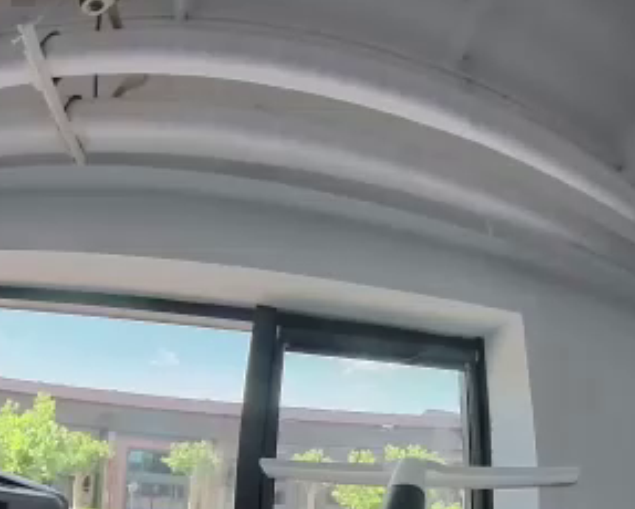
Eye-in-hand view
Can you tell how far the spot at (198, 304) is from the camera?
Approx. 1.299 m

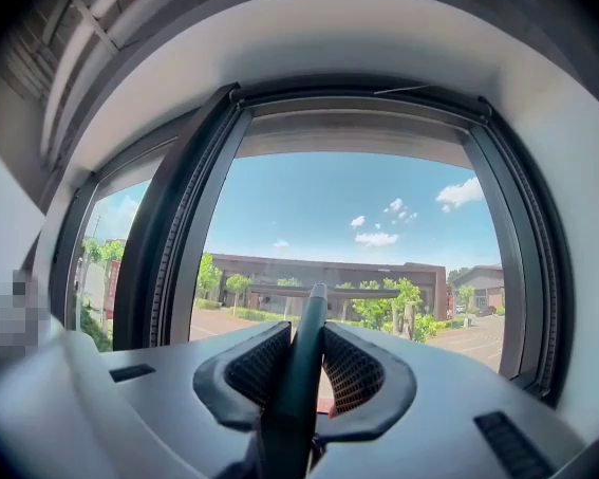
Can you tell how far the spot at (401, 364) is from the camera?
Approx. 0.049 m

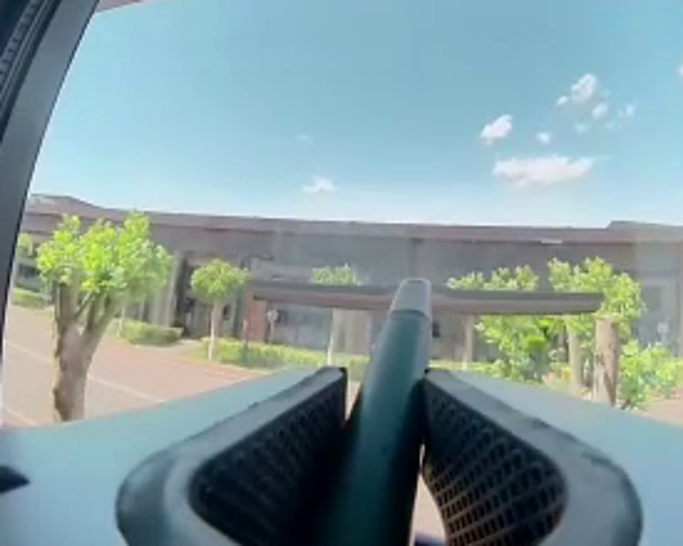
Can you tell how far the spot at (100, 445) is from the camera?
Approx. 0.064 m

